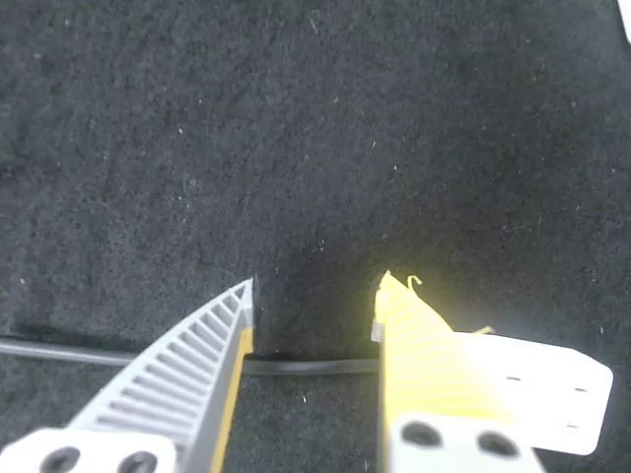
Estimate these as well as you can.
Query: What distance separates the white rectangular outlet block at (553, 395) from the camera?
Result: I'd say 5.4 inches.
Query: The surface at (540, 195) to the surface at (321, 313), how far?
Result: It comes to 3.3 inches.
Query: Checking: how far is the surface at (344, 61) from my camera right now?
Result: Somewhere near 5.7 inches.
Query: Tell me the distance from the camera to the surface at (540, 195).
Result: Depth: 6.0 inches.
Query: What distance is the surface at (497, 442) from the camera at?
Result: It's about 2.7 inches away.
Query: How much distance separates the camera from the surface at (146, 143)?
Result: Looks like 5.4 inches.
